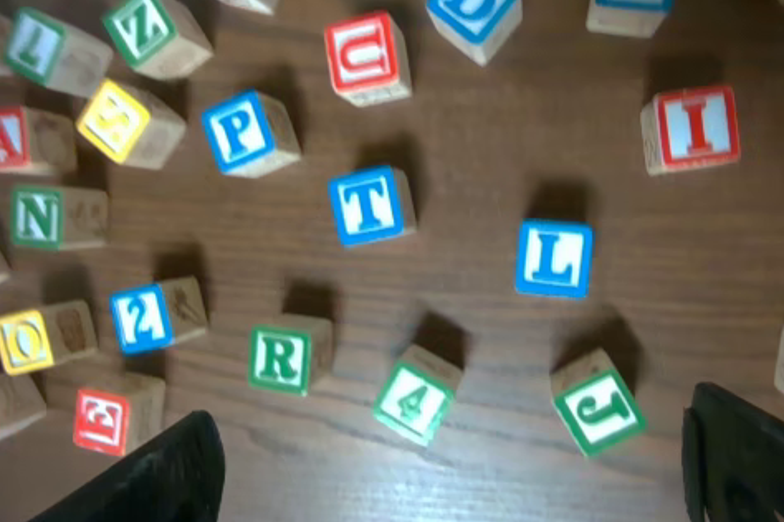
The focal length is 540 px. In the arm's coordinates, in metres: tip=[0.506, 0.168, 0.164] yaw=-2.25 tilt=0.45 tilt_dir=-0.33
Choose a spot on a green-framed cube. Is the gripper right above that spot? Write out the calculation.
Green-framed cube: pixel (290, 342)
Spot straight below the gripper: (495, 317)
Offset right in the image ≈ -0.092 m
Offset up in the image ≈ -0.010 m
Image right, in the arm's axes = (cos(yaw), sin(yaw)) = (cos(-2.25), sin(-2.25)) = (-0.628, -0.778)
Image up, in the arm's axes = (-sin(yaw), cos(yaw)) = (0.778, -0.628)
Move = offset right · image right + offset up · image up = -0.092 · (-0.628, -0.778) + (-0.010) · (0.778, -0.628) = (0.050, 0.078) m
Goal = tip + move = (0.506, 0.168) + (0.050, 0.078) = (0.556, 0.246) m
Distance to move = √(0.050² + 0.078²) = 0.093 m
Lined up (within 0.02 m)? 0.093 ≥ 0.02, so no
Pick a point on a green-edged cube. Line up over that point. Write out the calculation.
Green-edged cube: pixel (596, 405)
Spot straight below the gripper: (495, 317)
Offset right in the image ≈ 0.045 m
Offset up in the image ≈ -0.032 m
Image right, in the arm's axes = (cos(yaw), sin(yaw)) = (cos(-2.25), sin(-2.25)) = (-0.628, -0.778)
Image up, in the arm's axes = (-sin(yaw), cos(yaw)) = (0.778, -0.628)
Move = offset right · image right + offset up · image up = 0.045 · (-0.628, -0.778) + (-0.032) · (0.778, -0.628) = (-0.053, -0.015) m
Goal = tip + move = (0.506, 0.168) + (-0.053, -0.015) = (0.453, 0.153) m
Distance to move = √((-0.053)² + (-0.015)²) = 0.055 m
Already lined up (within 0.02 m)? 0.055 ≥ 0.02, so no
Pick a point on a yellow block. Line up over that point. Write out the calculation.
Yellow block: pixel (114, 119)
Spot straight below the gripper: (495, 317)
Offset right in the image ≈ -0.180 m
Offset up in the image ≈ 0.095 m
Image right, in the arm's axes = (cos(yaw), sin(yaw)) = (cos(-2.25), sin(-2.25)) = (-0.628, -0.778)
Image up, in the arm's axes = (-sin(yaw), cos(yaw)) = (0.778, -0.628)
Move = offset right · image right + offset up · image up = -0.180 · (-0.628, -0.778) + 0.095 · (0.778, -0.628) = (0.187, 0.080) m
Goal = tip + move = (0.506, 0.168) + (0.187, 0.080) = (0.693, 0.248) m
Distance to move = √(0.187² + 0.080²) = 0.203 m
Already lined up (within 0.02 m)? 0.203 ≥ 0.02, so no
